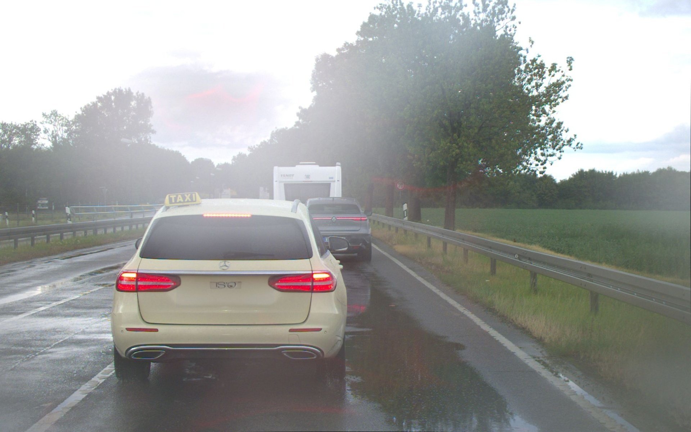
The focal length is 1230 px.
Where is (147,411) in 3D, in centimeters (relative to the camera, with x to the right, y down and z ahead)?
(-138, 140, 870)

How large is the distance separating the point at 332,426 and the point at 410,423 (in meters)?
0.56

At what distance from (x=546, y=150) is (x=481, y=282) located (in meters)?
37.1

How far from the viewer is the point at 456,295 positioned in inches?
755

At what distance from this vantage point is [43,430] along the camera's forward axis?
809 cm

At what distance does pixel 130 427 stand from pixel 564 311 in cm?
798

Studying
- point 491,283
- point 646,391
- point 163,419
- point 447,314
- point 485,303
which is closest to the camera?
point 163,419

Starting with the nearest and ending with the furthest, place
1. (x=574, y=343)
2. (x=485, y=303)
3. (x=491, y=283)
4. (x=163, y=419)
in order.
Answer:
1. (x=163, y=419)
2. (x=574, y=343)
3. (x=485, y=303)
4. (x=491, y=283)

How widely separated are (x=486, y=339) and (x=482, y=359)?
1496mm

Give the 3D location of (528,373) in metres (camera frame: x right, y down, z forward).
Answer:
(1.62, 1.40, 10.75)

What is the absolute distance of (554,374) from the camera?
34.8 ft

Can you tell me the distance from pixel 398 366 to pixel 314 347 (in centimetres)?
63

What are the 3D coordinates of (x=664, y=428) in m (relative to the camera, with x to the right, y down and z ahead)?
(2.15, 1.43, 8.23)

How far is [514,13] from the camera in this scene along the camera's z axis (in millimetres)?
55460

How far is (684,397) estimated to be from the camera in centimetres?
882

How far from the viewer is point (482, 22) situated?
5995cm

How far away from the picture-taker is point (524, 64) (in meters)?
54.0

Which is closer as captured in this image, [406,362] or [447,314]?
[406,362]

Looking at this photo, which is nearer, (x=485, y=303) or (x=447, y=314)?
(x=447, y=314)

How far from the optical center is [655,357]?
35.9 feet

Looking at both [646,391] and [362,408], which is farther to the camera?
[646,391]

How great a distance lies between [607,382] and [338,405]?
8.23 ft

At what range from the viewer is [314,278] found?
8848 millimetres
